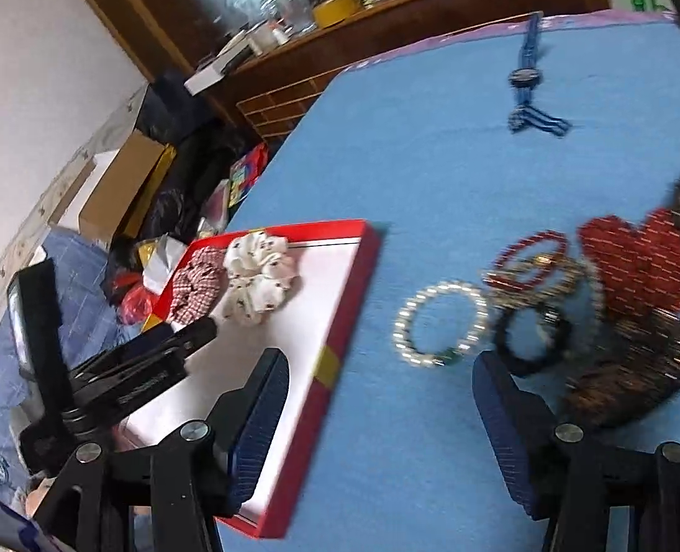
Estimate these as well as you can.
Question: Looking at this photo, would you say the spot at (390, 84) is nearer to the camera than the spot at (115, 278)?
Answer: Yep.

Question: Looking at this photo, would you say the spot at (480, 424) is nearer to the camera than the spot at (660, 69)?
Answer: Yep.

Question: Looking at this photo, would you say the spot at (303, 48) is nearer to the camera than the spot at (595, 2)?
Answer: Nope.

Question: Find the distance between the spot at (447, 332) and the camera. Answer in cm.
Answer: 25.4 centimetres.

